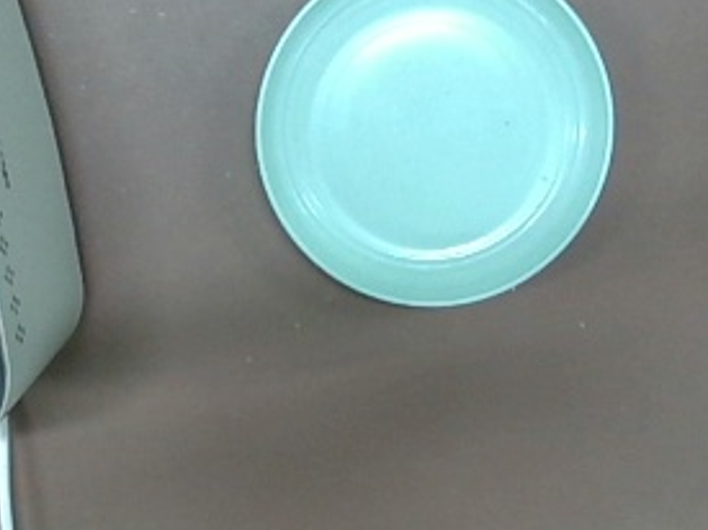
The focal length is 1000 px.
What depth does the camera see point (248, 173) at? About 57.4 cm
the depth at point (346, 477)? About 61.4 cm
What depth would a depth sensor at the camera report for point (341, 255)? About 57.1 cm
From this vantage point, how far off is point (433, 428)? About 61.1 cm
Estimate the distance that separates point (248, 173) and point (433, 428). About 19.0 cm
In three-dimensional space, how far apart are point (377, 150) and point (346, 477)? About 20.0 cm
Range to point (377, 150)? About 56.8 cm
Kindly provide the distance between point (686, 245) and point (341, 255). About 20.7 cm
